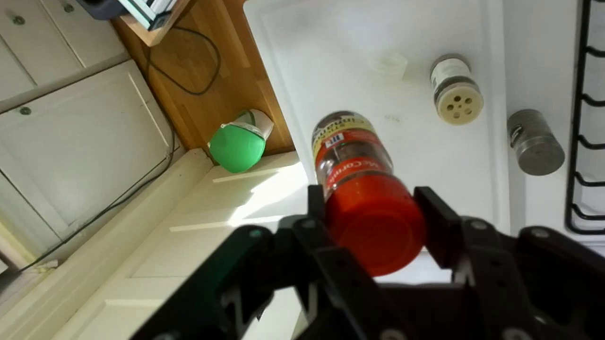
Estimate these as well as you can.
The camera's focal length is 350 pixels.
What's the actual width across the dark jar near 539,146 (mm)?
45 millimeters.
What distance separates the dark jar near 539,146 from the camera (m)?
0.377 meters.
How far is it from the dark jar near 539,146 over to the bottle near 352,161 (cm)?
31.4 centimeters.
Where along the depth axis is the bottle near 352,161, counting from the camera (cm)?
16.6 centimeters.
